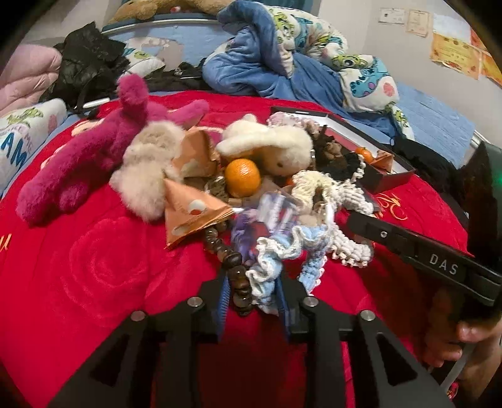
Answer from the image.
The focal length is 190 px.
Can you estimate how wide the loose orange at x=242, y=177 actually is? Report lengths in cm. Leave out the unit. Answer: 3.4
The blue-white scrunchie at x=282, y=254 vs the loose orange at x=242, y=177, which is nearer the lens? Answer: blue-white scrunchie
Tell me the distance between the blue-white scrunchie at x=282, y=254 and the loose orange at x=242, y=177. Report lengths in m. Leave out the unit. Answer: 0.092
